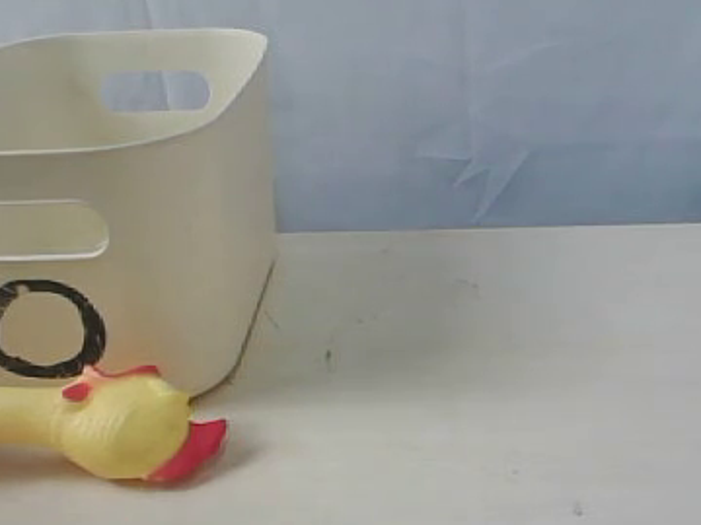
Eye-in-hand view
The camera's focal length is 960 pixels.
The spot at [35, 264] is 91mm above the table.
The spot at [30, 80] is 123mm above the table.
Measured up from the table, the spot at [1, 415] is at 36mm.
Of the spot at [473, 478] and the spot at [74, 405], the spot at [473, 478] is lower.
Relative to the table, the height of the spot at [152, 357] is 36mm.
